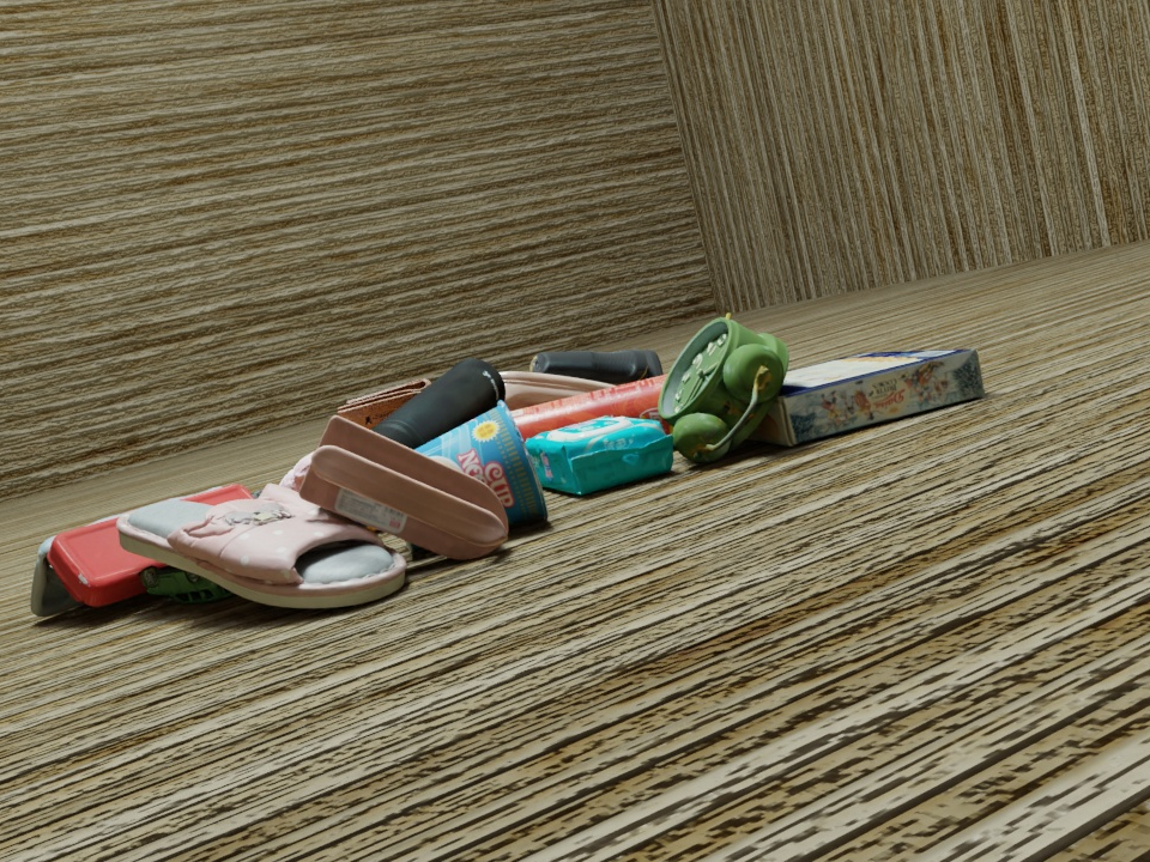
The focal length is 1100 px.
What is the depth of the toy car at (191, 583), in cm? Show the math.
Edges: (140, 573), (229, 596)
Physical size across the view ≈ 7.2 cm
Size in the image = √((229 - 140)² + (596 - 573)²) = 92 px
Distance = focal length × physical size / size in the image = 1100 × 7.2 / 92 = 86.1 cm
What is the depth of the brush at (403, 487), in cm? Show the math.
Edges: (311, 457), (507, 536)
Physical size across the view ≈ 14.6 cm
Size in the image = √((507 - 311)² + (536 - 457)²) = 211 px
Distance = focal length × physical size / size in the image = 1100 × 14.6 / 211 = 76.1 cm
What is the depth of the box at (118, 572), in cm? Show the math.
Edges: (36, 558), (252, 496)
Physical size across the view ≈ 19.5 cm
Size in the image = √((252 - 36)² + (558 - 496)²) = 225 px
Distance = focal length × physical size / size in the image = 1100 × 19.5 / 225 = 95.3 cm
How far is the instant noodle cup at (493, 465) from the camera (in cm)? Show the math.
Edges: (471, 418), (529, 526)
Physical size across the view ≈ 9.4 cm
Size in the image = √((529 - 471)² + (526 - 418)²) = 123 px
Distance = focal length × physical size / size in the image = 1100 × 9.4 / 123 = 84.1 cm
